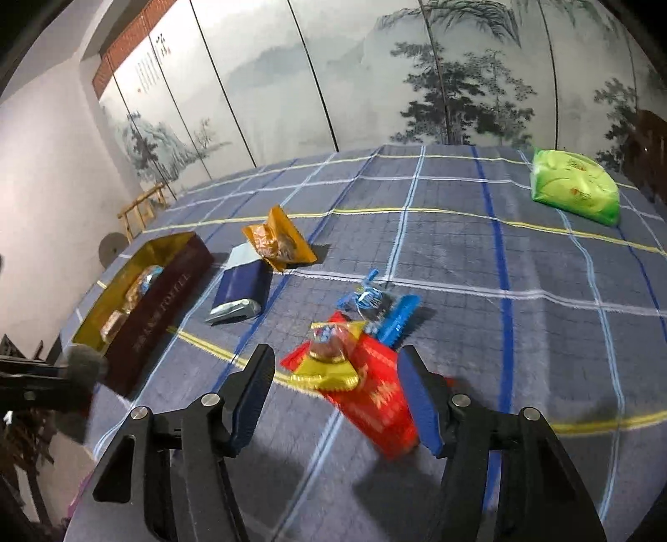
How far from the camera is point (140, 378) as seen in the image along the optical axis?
0.213 meters

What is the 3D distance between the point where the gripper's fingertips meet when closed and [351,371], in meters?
0.021

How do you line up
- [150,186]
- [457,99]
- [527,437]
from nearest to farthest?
[527,437], [457,99], [150,186]

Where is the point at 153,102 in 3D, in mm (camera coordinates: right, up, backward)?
(-1228, 1221, -1078)

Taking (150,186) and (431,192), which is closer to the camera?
(431,192)

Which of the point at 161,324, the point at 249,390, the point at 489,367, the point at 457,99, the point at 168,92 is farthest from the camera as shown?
the point at 168,92

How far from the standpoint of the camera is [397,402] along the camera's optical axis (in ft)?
0.437

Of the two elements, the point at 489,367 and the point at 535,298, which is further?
the point at 535,298

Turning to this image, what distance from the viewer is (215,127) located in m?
1.152

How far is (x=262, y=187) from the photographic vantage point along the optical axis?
506mm

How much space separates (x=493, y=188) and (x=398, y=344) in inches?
10.55

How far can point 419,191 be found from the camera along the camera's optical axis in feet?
1.052

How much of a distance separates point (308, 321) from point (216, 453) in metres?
0.163

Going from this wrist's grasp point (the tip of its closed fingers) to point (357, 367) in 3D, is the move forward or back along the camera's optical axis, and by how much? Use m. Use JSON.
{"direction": "forward", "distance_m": 0.021}

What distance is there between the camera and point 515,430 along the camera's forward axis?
0.178 feet

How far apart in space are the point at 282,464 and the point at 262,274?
0.184 meters

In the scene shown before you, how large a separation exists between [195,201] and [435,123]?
0.880 m

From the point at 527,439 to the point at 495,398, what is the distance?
94 millimetres

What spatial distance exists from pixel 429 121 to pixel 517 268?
87.6 cm

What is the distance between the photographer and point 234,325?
0.764 ft

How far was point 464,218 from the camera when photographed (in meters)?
0.257

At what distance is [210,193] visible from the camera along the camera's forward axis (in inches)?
24.40

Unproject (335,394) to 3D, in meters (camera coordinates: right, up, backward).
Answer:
(0.000, -0.068, -0.148)

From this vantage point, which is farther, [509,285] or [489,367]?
[509,285]

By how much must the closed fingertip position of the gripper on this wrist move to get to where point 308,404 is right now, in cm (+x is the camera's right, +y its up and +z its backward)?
(-1.9, -4.6, -3.2)

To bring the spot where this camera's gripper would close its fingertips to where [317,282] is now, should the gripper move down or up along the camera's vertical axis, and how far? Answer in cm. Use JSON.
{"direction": "up", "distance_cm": 3.7}

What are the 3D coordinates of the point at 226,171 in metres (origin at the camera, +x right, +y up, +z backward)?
(-0.664, 0.682, -1.383)
